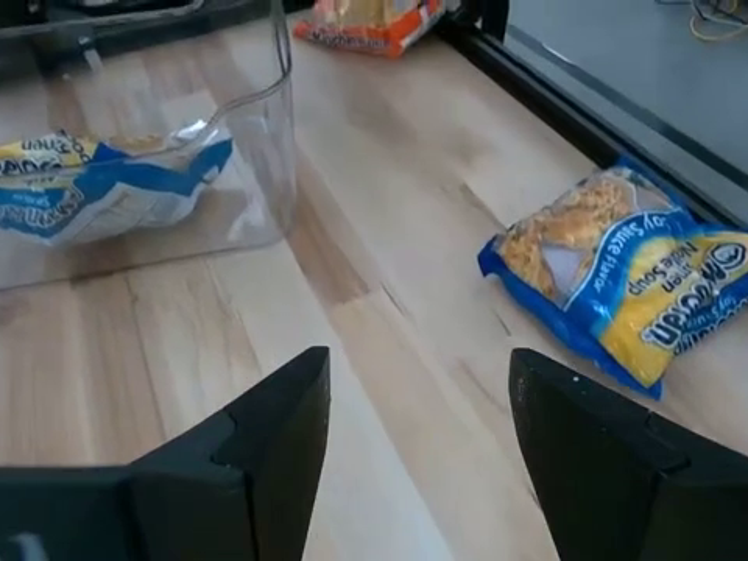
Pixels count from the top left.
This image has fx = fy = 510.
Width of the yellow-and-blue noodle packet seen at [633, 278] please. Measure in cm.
10.9 cm, roughly.

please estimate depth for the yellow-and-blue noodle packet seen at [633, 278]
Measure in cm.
I'd estimate 26.4 cm.

